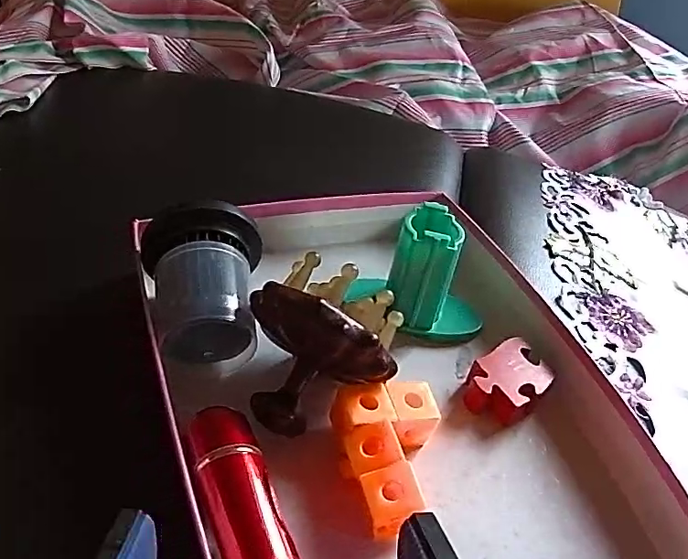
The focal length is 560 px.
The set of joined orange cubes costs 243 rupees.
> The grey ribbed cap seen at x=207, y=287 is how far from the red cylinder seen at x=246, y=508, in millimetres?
Close to 94 mm.
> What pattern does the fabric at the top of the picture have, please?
Multicoloured stripes
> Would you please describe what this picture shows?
A shallow open box with a pink rim sits on a dark surface, holding a clear container with a black lid, a shiny red cylinder, joined orange cubes, a green piece with a round base, a glossy dark brown object, a pale crown-like piece and a red puzzle-shaped piece, with striped fabric behind it.
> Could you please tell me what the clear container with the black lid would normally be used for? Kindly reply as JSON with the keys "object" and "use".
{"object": "clear container with a black lid", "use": "holding and storing small items or substances"}
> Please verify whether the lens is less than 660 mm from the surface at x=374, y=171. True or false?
True
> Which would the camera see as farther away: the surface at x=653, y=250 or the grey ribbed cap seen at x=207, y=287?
That would be the surface at x=653, y=250.
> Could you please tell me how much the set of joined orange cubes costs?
243 rupees
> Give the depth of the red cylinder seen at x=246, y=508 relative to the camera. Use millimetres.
Somewhere near 170 mm.
